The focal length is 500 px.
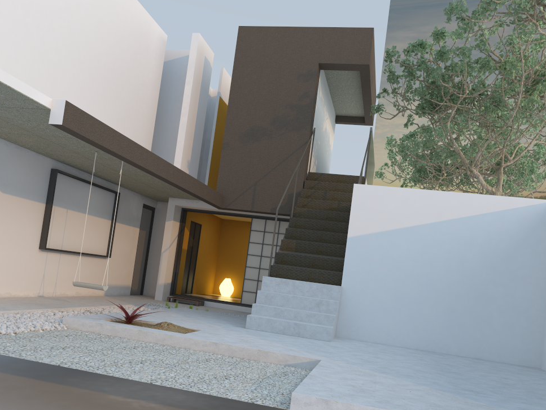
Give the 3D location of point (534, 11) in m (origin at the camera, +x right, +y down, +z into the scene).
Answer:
(3.66, -2.69, 7.28)

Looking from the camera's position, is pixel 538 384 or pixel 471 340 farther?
pixel 471 340

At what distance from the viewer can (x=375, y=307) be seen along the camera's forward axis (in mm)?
7010

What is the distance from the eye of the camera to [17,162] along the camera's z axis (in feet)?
23.7

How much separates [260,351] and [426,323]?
118 inches

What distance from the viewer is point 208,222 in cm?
1259

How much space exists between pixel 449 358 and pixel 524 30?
15.1ft

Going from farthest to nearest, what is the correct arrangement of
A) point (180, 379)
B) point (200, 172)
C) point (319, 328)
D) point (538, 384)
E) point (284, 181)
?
point (200, 172), point (284, 181), point (319, 328), point (538, 384), point (180, 379)

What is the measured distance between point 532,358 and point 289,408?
472 cm

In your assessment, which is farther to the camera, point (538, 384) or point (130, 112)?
point (130, 112)

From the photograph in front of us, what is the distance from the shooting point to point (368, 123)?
43.4 feet

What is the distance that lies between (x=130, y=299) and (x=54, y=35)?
4786 mm

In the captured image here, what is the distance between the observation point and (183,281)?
37.5ft

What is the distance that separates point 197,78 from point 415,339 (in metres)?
7.37

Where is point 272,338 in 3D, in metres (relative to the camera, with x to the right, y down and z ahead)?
(-0.01, 1.61, 5.90)

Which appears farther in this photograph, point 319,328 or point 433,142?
point 433,142

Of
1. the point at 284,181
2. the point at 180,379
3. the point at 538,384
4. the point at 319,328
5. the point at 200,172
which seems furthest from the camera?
the point at 200,172

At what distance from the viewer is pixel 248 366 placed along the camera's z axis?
4466 millimetres

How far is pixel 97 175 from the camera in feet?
29.3

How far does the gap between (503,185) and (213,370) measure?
501 inches

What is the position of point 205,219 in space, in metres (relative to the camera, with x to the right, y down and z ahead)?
(-1.67, 0.36, 12.41)

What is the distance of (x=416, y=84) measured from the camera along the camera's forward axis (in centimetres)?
2195

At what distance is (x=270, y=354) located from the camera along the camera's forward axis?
15.9 feet
